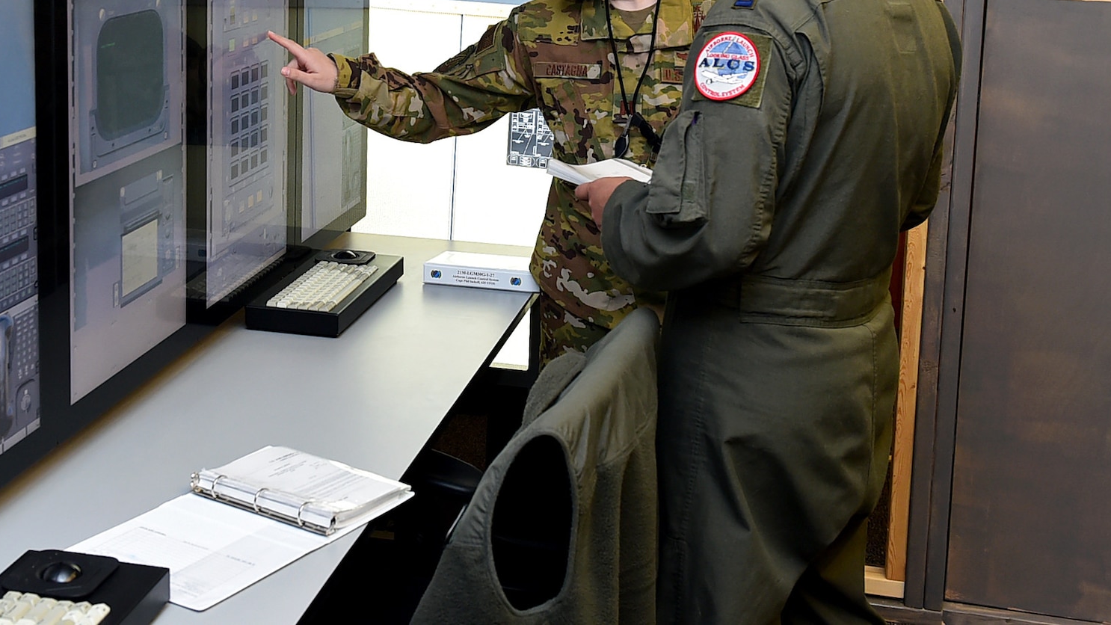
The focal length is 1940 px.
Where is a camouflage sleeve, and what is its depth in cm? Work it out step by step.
Pixel: (439, 90)
Edge pixels: (339, 105), (531, 75)
Apparent size = √((531 - 339)² + (105 - 75)²) = 194 px
Physical size ≈ 32.6 cm
Depth = focal length × physical size / apparent size = 1940 × 32.6 / 194 = 326.0 cm
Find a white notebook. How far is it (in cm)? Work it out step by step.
Pixel: (240, 531)
Edge pixels: (69, 549), (407, 486)
Apparent size = √((407 - 69)² + (549 - 486)²) = 344 px
Physical size ≈ 42.5 cm
Depth = focal length × physical size / apparent size = 1940 × 42.5 / 344 = 239.7 cm
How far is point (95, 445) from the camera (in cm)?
261.3
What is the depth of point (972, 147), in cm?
350.8
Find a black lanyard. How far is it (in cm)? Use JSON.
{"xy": [641, 78], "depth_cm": 312.7}
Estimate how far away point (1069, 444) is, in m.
3.543
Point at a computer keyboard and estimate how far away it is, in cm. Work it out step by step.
Pixel: (324, 293)
Edge pixels: (244, 321), (403, 263)
Apparent size = √((403 - 244)² + (321 - 263)²) = 169 px
Physical size ≈ 27.3 cm
Depth = focal length × physical size / apparent size = 1940 × 27.3 / 169 = 313.4 cm
